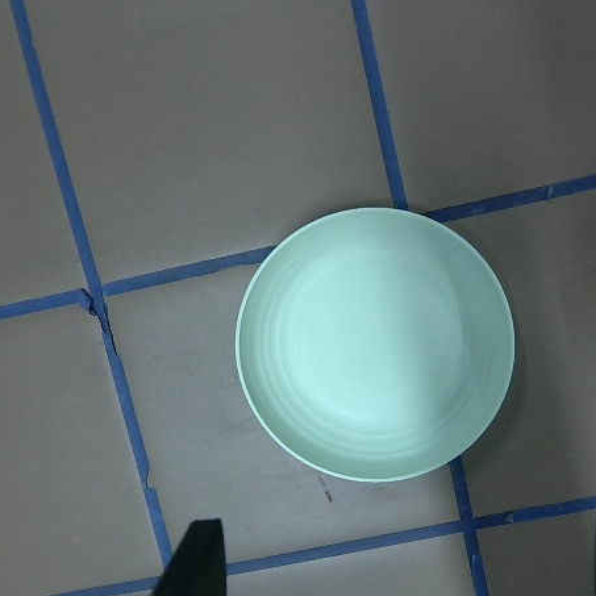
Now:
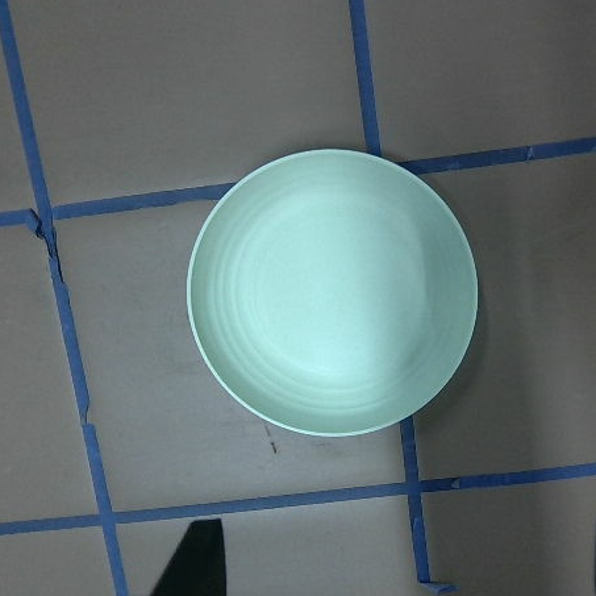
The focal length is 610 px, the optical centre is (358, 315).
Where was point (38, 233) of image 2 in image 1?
[91, 310]
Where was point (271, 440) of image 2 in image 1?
[325, 489]
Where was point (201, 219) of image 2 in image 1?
[244, 283]
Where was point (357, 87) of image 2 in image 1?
[379, 147]
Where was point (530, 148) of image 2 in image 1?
[550, 187]
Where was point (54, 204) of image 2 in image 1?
[104, 282]
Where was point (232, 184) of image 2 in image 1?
[271, 249]
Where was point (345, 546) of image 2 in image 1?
[406, 588]
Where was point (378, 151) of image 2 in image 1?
[404, 205]
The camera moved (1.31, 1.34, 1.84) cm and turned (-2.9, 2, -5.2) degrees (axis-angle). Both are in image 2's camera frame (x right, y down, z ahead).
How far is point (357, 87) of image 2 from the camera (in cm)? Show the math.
Same point in image 1: (379, 147)
Lens distortion: small
Without the rotation = (379, 147) rotated by (2.9, -2, 5.2) degrees = (375, 115)
Disparity in y = 115 − 87 = 28 px
Pixels from centre = 115 − 315 = -200 px
Depth = (focal length × move down − pixels from centre × move ahead) ÷ disparity = (610 × 1.34 − (-200) × 1.84) ÷ 28 = (817.4 − (-368)) ÷ 28 = 1185.4 ÷ 28 = 42.3 cm
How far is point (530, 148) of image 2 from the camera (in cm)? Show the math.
Same point in image 1: (550, 187)
Lens distortion: small
Without the rotation = (550, 187) rotated by (2.9, -2, 5.2) degrees = (541, 173)
Disparity in y = 173 − 148 = 25 px
Pixels from centre = 173 − 315 = -142 px
Depth = (focal length × move down − pixels from centre × move ahead) ÷ disparity = (610 × 1.34 − (-142) × 1.84) ÷ 25 = (817.4 − (-261.28)) ÷ 25 = 1078.68 ÷ 25 = 43.1 cm
